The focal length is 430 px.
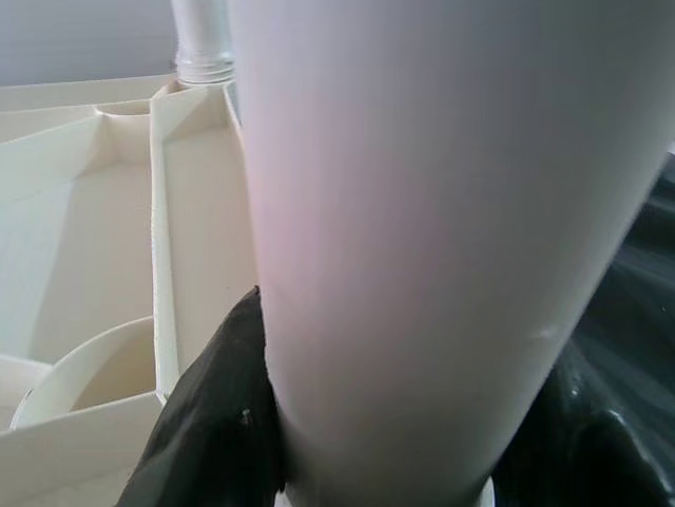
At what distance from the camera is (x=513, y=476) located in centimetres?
6.0

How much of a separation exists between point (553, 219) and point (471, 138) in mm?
15

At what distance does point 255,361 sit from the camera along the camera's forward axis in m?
0.062

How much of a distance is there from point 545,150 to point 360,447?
0.043 metres

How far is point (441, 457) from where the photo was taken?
2.26 inches

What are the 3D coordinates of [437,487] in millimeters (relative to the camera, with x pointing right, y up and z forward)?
(14, -34, 60)

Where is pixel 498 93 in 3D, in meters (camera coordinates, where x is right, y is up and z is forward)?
(0.017, 0.016, 0.044)

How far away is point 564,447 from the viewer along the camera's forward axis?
0.056 metres

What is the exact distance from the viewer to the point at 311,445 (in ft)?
0.198

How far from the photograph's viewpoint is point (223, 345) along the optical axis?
65 mm

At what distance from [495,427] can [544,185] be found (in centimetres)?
3.3

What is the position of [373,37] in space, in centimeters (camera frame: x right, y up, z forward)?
(0.4, 2.1, 4.3)

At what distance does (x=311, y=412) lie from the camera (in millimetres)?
58

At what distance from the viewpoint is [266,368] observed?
63 mm

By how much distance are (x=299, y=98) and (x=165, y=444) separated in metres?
0.049

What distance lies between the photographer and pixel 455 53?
0.043 metres

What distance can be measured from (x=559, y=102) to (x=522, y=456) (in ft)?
0.153
